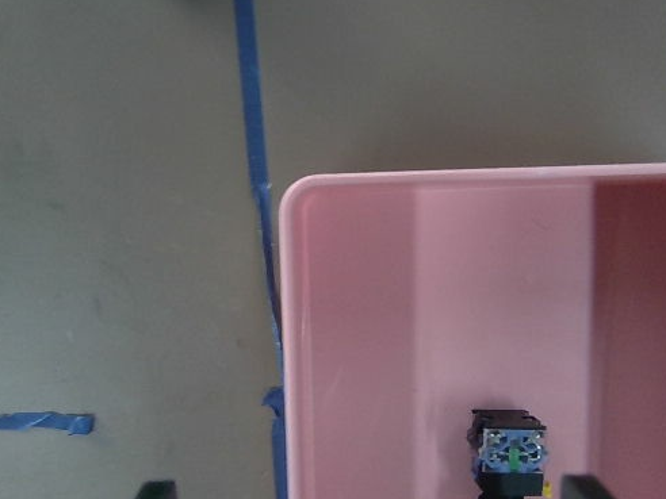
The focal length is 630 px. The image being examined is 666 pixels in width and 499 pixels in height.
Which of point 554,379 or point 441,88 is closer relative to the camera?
point 441,88

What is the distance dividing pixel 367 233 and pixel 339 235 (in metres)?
0.015

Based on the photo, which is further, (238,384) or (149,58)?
(238,384)

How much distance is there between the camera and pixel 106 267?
33.4cm

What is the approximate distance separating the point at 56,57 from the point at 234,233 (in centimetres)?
12.7

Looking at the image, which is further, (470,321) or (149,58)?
(470,321)

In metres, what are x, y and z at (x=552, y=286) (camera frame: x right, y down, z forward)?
(0.120, 0.020, 0.346)

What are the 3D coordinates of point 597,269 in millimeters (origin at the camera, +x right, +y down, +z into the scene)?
(144, 11, 346)

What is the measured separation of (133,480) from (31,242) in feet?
0.471

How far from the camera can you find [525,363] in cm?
35.0

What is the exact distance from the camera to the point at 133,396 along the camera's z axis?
0.343m

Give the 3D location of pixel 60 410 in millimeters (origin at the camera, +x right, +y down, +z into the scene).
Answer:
(-151, 89, 342)

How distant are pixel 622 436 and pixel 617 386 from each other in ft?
0.099

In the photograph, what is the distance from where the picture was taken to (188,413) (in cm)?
34.5

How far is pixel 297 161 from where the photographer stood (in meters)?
0.331

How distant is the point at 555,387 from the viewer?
0.353 meters

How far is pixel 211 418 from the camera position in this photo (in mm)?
346

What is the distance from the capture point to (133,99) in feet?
1.062

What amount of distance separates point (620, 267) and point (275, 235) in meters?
0.189

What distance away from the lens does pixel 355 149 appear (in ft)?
1.089

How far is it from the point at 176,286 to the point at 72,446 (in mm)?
110
